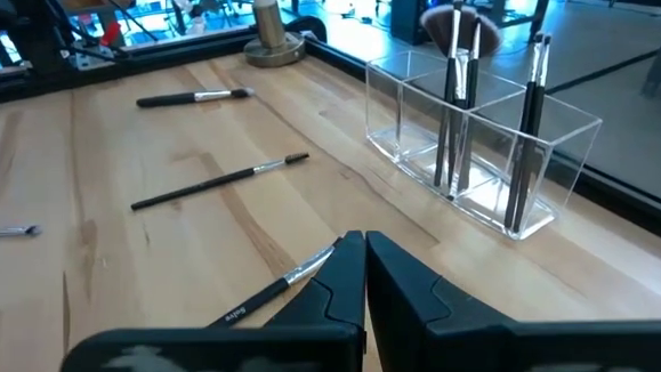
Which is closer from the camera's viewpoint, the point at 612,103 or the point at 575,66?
the point at 612,103

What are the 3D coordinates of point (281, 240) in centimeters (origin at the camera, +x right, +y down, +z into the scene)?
(-3.5, 3.9, 26.9)

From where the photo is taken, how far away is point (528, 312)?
21.3 cm

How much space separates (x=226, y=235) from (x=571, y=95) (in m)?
2.70

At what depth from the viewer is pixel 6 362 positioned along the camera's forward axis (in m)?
0.20

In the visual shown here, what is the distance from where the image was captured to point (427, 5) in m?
3.22

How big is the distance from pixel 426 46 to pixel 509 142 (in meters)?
3.33

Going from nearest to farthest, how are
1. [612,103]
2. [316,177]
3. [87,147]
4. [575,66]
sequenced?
[316,177]
[87,147]
[612,103]
[575,66]

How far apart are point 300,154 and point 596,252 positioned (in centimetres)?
24.5

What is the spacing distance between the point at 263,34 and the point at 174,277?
0.43 meters

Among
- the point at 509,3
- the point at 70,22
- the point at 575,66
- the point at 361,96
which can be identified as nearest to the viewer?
the point at 361,96

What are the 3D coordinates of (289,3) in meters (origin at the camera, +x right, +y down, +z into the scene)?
(-0.507, -2.256, 4.594)

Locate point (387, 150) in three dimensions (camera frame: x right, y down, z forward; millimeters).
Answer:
(55, -34, 356)

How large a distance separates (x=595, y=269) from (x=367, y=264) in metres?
0.22

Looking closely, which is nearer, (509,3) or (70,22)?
(70,22)

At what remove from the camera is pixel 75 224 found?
11.60 inches

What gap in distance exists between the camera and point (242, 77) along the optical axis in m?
0.54

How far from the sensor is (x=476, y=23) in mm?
302

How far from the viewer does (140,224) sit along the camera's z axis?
0.29m

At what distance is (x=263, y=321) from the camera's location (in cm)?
21.7

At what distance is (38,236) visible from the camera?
284 millimetres

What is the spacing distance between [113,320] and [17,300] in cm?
7.1

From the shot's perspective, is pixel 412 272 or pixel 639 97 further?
pixel 639 97
